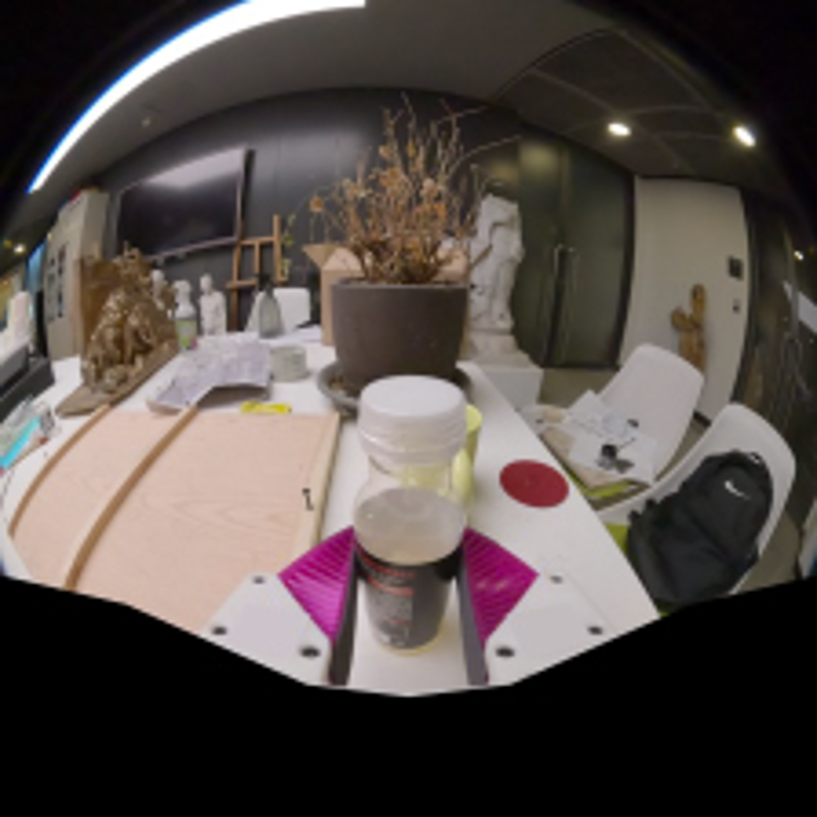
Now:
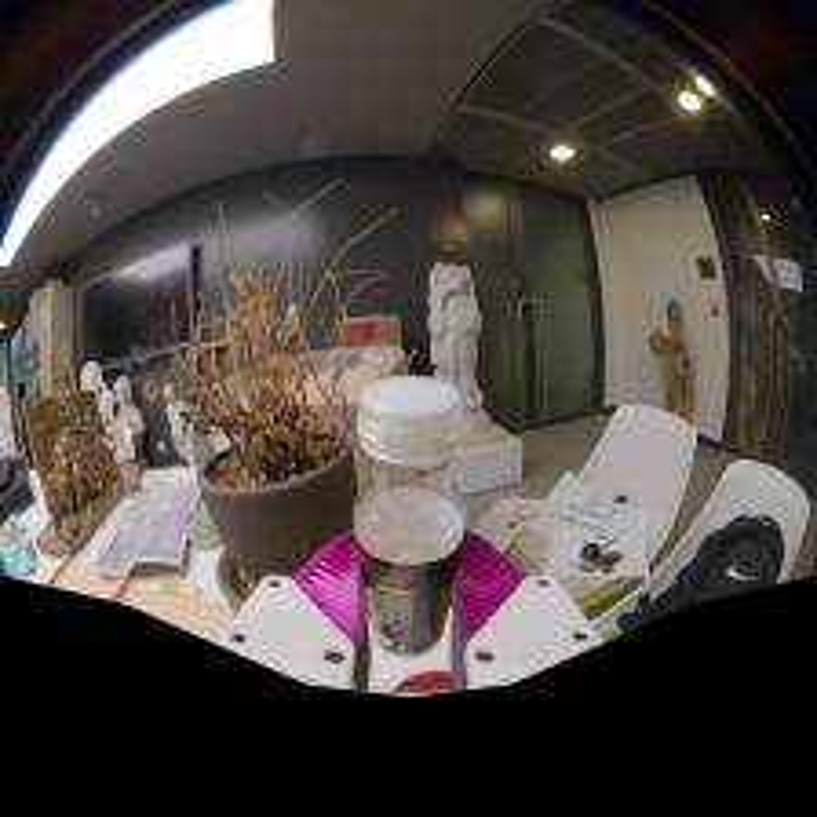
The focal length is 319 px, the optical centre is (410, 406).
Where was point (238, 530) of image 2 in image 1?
[380, 323]
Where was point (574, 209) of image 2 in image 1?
[621, 180]
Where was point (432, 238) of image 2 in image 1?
[485, 173]
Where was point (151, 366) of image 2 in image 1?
[188, 259]
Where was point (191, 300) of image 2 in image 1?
[240, 200]
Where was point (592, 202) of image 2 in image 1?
[639, 178]
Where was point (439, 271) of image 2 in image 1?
[490, 202]
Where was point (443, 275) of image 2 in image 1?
[493, 206]
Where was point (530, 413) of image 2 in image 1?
[550, 353]
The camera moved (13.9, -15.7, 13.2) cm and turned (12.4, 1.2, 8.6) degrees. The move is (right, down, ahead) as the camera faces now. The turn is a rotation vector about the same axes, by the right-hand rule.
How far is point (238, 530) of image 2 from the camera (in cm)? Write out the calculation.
Same point in image 1: (380, 323)
Lens distortion: too large to triangulate
Depth ≈ 31.1 cm
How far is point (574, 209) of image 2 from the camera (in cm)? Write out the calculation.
Same point in image 1: (621, 180)
Lens distortion: too large to triangulate
Depth ≈ 275.4 cm
